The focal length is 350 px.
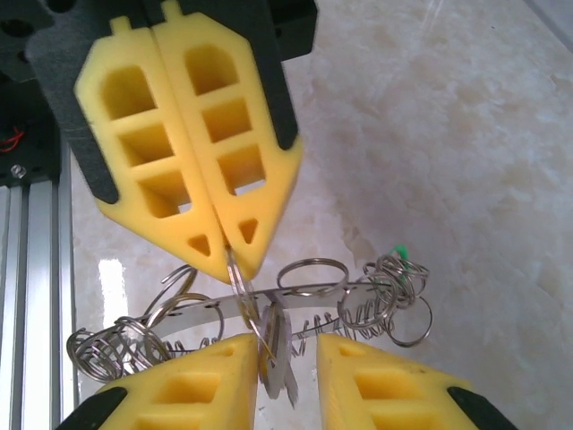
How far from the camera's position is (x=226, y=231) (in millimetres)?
88

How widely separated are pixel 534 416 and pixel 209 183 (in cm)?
36.4

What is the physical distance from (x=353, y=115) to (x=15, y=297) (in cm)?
40.8

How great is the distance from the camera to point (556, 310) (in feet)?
1.124

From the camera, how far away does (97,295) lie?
325 mm

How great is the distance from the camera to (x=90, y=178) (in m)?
0.081

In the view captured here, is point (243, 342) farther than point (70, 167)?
No

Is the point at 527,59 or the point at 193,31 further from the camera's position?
the point at 527,59

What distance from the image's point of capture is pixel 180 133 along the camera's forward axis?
81 millimetres

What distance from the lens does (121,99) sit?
8.3 centimetres

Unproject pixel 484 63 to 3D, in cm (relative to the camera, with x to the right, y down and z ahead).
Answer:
(28.3, -22.3, 49.8)

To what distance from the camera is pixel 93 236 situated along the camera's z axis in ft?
1.151

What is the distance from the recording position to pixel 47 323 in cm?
31.2

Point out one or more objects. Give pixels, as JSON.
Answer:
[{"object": "silvery blade", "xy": [279, 365]}]

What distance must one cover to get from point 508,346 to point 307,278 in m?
0.198

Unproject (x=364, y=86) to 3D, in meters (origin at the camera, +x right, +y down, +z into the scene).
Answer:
(0.103, -0.175, 0.464)

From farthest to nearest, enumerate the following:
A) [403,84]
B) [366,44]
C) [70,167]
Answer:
1. [366,44]
2. [403,84]
3. [70,167]

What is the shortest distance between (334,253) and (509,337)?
18.2 centimetres
